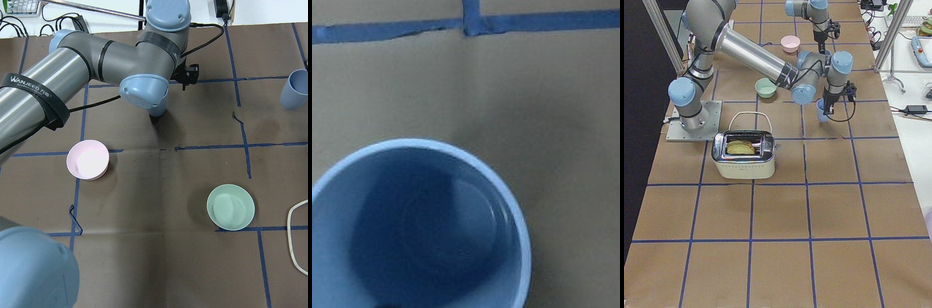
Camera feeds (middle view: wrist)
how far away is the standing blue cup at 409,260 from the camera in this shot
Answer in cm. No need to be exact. 28cm
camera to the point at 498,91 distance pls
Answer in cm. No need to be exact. 29cm
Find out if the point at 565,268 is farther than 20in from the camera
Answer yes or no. no
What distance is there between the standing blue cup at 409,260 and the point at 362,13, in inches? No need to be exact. 5in
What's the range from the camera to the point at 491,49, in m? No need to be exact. 0.29m
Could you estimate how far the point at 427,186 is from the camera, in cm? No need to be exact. 29cm
